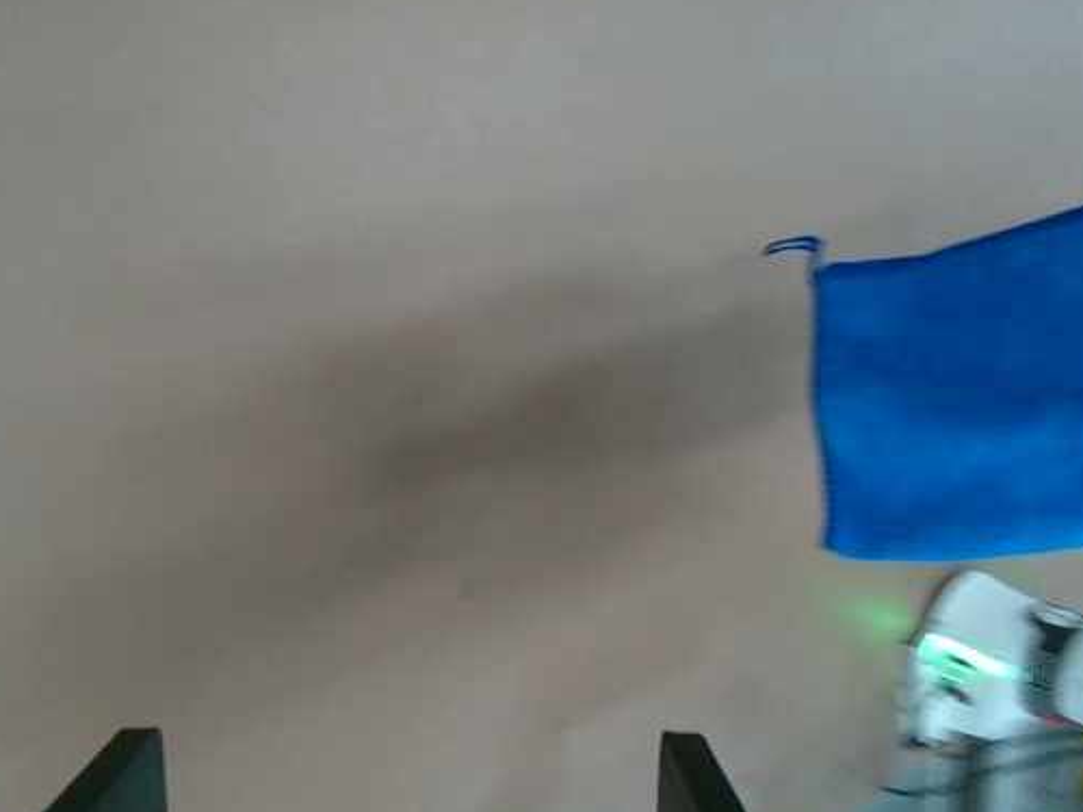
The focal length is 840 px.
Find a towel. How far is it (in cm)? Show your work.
Location: (984, 364)
Opposite edges: (961, 246), (1002, 555)
Apparent span = √((1002 - 961)² + (555 - 246)²) = 312 px
Actual span ≈ 14.9 cm
Depth = focal length × actual span / apparent span = 840 × 14.9 / 312 = 40.1 cm
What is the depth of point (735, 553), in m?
0.812
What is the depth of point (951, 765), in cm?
113.9
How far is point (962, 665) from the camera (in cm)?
99.1
